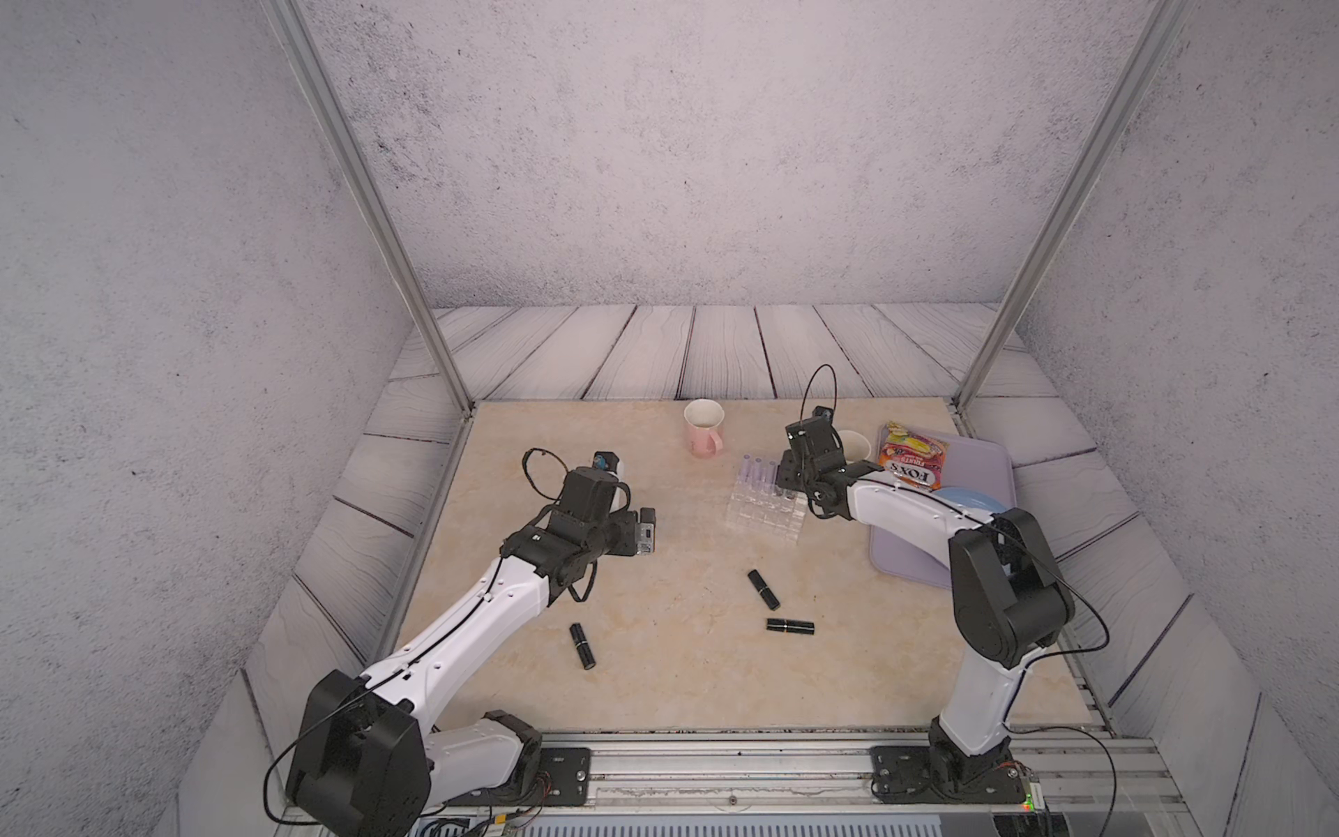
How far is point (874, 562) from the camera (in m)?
0.957
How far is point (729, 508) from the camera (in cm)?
101.1
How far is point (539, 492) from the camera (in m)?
0.678
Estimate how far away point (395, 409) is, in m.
0.993
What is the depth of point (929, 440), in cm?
111.8
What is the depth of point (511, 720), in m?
0.693
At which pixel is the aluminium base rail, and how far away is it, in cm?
(794, 773), 75.8 cm
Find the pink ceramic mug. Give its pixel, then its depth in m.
(705, 417), 1.086 m
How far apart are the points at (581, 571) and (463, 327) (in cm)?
71.9
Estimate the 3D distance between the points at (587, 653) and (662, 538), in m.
0.249
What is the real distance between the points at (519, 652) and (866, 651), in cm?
57.0
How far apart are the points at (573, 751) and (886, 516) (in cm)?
55.9
